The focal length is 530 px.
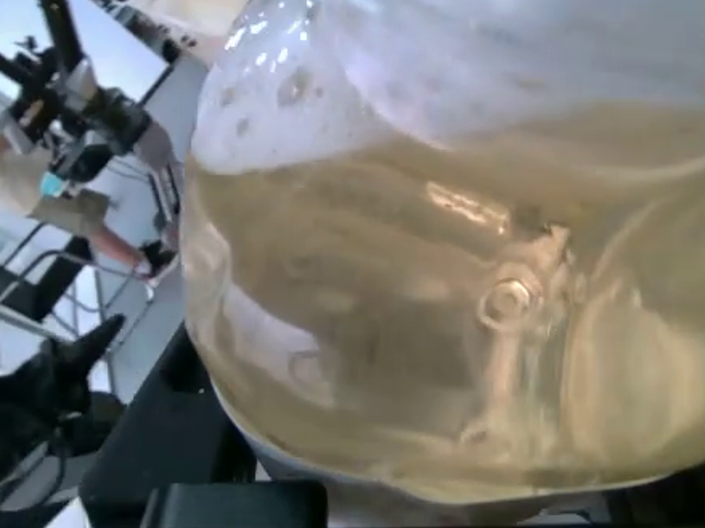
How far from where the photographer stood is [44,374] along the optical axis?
1.910ft

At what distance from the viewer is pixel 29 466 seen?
1.826 ft

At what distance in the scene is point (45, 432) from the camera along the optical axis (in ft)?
1.845

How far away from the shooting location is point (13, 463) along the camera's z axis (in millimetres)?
546

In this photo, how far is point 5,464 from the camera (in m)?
0.542

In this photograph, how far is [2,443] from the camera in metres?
0.541
